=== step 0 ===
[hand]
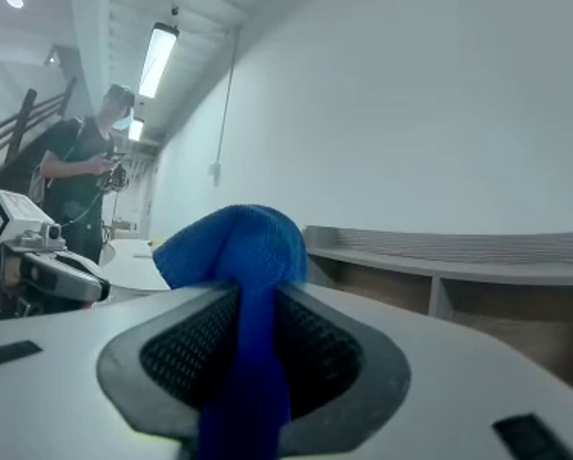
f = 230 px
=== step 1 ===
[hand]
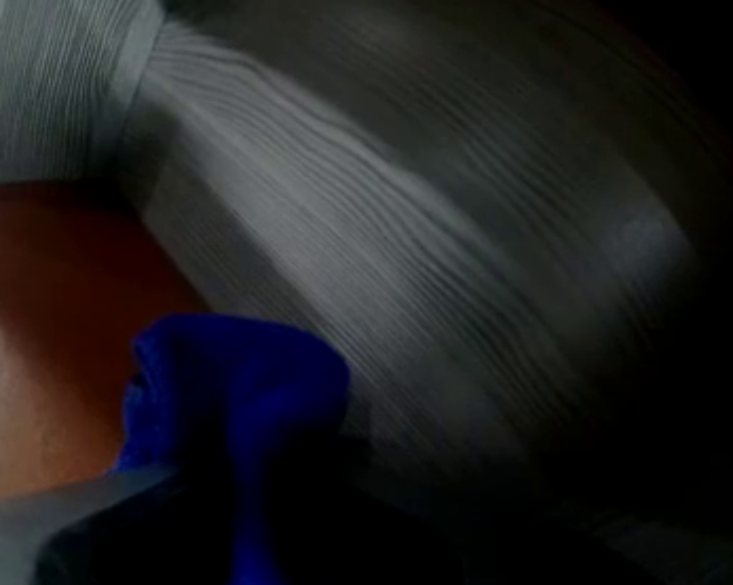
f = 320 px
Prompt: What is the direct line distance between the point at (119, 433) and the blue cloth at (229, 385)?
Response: 4.7 centimeters

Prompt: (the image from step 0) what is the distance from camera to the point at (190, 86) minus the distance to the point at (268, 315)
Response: 219.1 centimeters

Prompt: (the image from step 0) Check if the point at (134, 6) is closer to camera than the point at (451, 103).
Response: nope

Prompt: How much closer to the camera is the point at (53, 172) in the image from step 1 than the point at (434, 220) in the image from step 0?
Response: 33.5 centimeters

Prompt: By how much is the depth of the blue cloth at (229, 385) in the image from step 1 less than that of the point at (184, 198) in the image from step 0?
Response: 191.5 centimeters

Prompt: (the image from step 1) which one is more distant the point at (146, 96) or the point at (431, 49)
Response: the point at (146, 96)

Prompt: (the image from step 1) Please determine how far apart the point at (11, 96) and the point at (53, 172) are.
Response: 5.6 centimeters

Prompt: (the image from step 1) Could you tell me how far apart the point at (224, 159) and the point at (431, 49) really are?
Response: 9.7 centimeters

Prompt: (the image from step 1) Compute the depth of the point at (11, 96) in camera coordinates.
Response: 8.0 centimeters

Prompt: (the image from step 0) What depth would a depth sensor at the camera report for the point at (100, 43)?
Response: 122.4 centimeters

